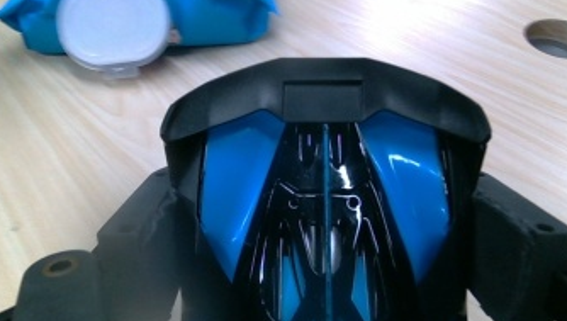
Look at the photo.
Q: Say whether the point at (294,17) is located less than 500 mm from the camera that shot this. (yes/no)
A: yes
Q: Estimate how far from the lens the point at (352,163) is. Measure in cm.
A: Somewhere near 7.8 cm.
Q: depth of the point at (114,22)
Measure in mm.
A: Close to 264 mm.
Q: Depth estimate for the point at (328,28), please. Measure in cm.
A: It's about 30.4 cm away.
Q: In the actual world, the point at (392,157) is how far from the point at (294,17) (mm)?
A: Approximately 269 mm.
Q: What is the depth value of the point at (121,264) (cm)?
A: It's 6.5 cm away.
